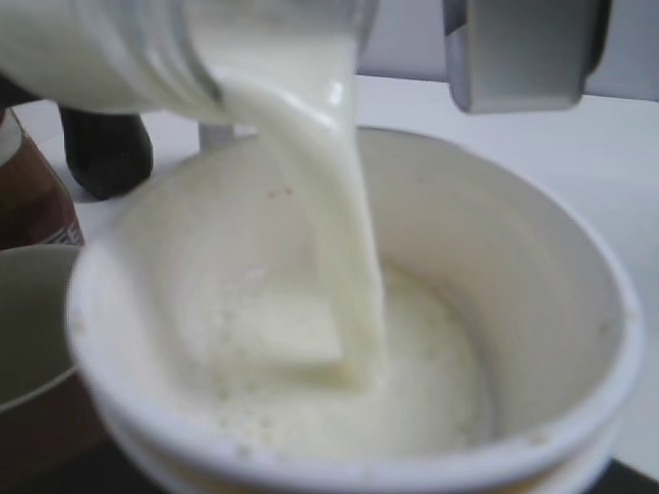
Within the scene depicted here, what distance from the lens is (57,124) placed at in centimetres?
48.5

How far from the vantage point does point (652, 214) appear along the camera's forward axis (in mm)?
360

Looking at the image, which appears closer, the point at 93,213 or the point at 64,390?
the point at 64,390

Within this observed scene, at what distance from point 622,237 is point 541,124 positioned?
7.33 inches

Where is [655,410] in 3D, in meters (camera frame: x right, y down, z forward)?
(0.147, 0.081, 0.230)

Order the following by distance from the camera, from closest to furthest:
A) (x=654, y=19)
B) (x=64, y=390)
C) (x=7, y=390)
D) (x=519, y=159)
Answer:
(x=64, y=390), (x=7, y=390), (x=519, y=159), (x=654, y=19)

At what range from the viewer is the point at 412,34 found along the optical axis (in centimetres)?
59.5

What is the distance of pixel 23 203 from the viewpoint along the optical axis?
0.22 metres

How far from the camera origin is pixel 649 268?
0.31m

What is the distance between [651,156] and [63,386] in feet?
1.52

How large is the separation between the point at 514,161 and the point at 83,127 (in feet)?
1.09

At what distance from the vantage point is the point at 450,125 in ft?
1.61

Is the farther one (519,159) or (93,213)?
(519,159)

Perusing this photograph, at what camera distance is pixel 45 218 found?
229 mm

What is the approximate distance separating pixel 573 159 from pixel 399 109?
17.7cm

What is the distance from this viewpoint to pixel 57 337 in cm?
19.0

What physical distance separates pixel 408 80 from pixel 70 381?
1.748ft

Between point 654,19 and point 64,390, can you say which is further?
point 654,19

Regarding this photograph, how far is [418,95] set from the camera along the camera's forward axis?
56.0cm

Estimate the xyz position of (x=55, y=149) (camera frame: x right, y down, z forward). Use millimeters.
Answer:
(-241, -70, 448)

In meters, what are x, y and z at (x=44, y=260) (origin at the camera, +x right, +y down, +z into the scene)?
(-0.104, 0.011, 0.187)

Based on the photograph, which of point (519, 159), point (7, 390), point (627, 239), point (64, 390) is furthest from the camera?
point (519, 159)
